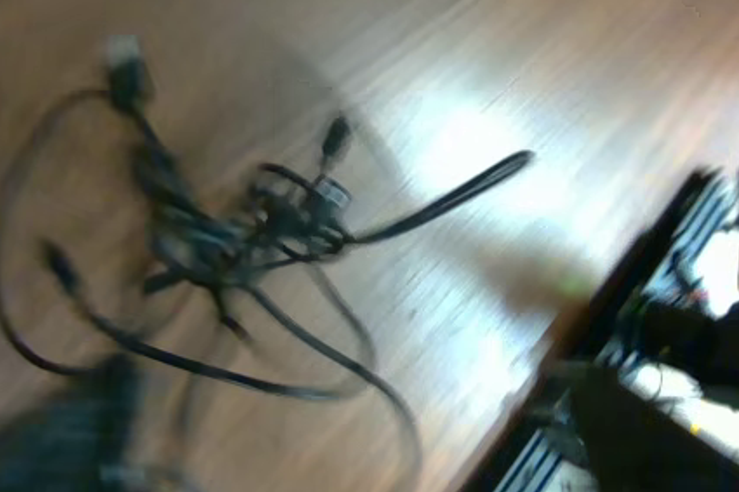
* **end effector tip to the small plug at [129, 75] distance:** 24 cm
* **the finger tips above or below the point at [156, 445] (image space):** above
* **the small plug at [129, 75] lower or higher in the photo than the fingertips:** higher
